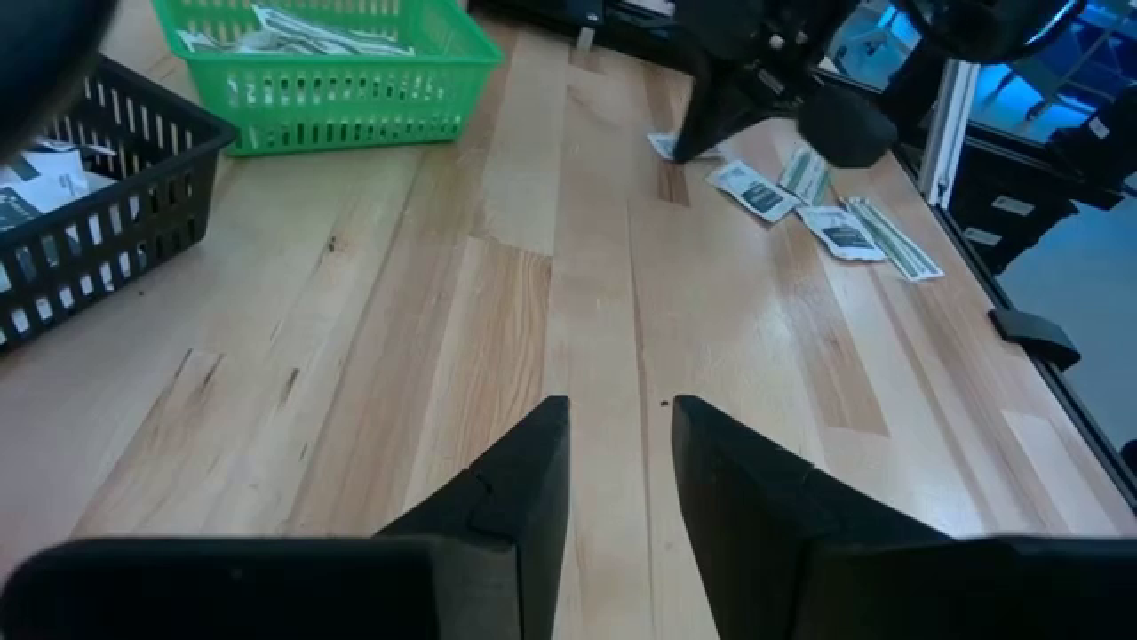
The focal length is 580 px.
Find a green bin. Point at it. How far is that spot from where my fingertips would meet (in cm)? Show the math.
Where the fingertips would meet: pixel (625, 426), depth ≈ 11.0 cm
Green bin: pixel (306, 104), depth ≈ 27.6 cm
Ahead = object depth - fingertip depth = 27.6 - 11.0 = 16.6 cm
Right of the fingertips ≈ -13.8 cm
Down from the fingertips ≈ -12.6 cm
Total distance = √(ahead² + right² + down²) = √(16.6² + (-13.8)² + (-12.6)²) = 25.0 cm
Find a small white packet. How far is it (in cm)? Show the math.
Position in the image: (736, 178)
Edge pixels: (719, 168), (787, 214)
Size in the image = √((787 - 719)² + (214 - 168)²) = 82 px
Actual size ≈ 5.9 cm
Depth = focal length × actual size / size in the image = 580 × 5.9 / 82 = 41.7 cm
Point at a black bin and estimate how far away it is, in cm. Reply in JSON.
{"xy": [77, 251], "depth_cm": 18.3}
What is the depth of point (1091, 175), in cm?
59.2
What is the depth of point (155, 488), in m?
0.175
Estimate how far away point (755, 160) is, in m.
0.449
